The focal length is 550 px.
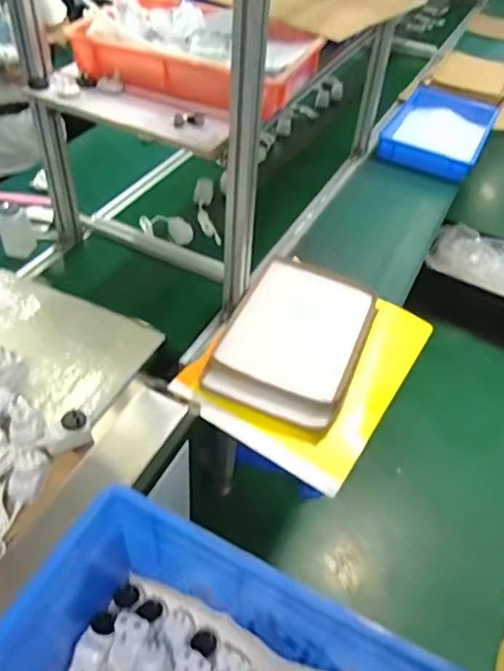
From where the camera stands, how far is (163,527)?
71.9cm

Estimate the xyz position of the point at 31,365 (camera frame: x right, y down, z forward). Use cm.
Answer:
(-37.4, 5.0, 94.8)

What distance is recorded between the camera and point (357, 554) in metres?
1.573

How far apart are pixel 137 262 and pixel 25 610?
3.002ft

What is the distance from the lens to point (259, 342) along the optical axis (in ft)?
3.565

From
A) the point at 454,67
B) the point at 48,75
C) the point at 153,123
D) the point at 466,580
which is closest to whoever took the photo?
the point at 153,123

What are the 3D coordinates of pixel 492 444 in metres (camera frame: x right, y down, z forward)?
(0.854, 0.387, 1.964)

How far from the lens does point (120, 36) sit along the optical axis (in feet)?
3.291

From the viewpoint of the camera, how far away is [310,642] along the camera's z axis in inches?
29.20

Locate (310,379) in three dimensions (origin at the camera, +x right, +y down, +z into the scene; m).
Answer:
(0.110, 0.082, 1.039)

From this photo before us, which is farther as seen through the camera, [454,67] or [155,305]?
[454,67]

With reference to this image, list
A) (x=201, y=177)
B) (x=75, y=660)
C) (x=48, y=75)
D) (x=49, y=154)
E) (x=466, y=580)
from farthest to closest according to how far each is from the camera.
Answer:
(x=466, y=580) → (x=201, y=177) → (x=49, y=154) → (x=48, y=75) → (x=75, y=660)

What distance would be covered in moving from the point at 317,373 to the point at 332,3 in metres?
0.911

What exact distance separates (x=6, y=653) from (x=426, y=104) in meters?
1.871

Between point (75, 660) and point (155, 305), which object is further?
point (155, 305)

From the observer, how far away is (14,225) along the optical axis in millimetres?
1182

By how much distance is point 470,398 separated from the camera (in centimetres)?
200.9

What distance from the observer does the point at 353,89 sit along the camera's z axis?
1.963 meters

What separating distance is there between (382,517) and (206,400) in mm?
1064

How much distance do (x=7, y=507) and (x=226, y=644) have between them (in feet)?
1.249

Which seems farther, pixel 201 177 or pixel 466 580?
pixel 466 580

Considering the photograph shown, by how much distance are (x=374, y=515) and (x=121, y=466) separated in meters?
0.822

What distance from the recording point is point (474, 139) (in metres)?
1.801
